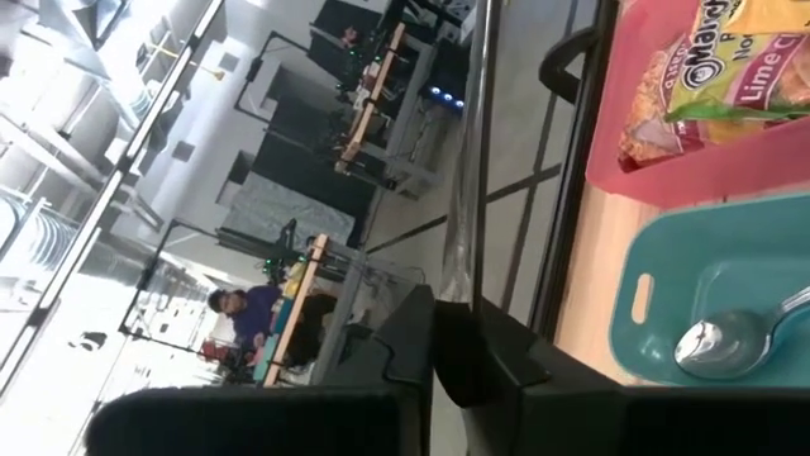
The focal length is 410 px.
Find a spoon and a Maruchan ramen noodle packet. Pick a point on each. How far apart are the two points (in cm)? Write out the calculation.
Spoon: pixel (727, 343), depth ≈ 22.9 cm
Maruchan ramen noodle packet: pixel (743, 77), depth ≈ 24.7 cm
Difference across the image ≈ 15.9 cm
Depth difference = 24.7 - 22.9 = 1.8 cm
Distance = sqrt(difference across the image^2 + depth difference^2) = sqrt(15.9^2 + 1.8^2) = 16.0 cm
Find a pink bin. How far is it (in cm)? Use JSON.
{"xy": [757, 164], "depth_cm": 23.8}
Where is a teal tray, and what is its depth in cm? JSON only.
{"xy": [722, 255], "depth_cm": 26.0}
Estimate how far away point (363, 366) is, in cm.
6.4
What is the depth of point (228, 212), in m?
3.716
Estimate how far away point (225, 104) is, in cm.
374.2
